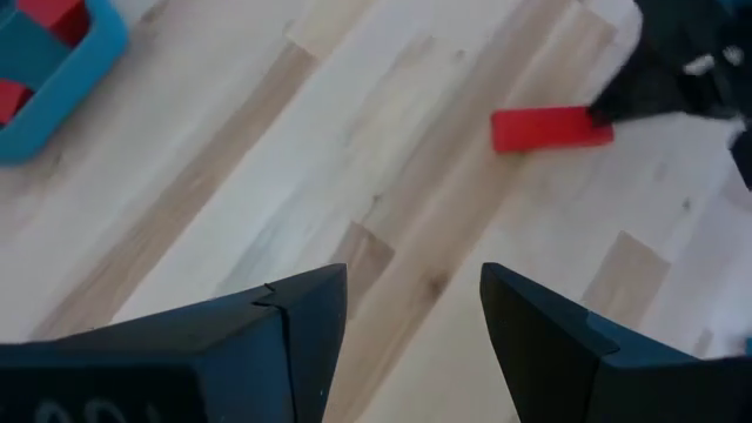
(1) Determine if the blue bin at <61, 71> sits right or left of the red block at <529, 129> in the picture.
Solution: left
(2) Does the red block at <529, 129> span less than 1.5cm in width? Reply YES or NO.
Solution: NO
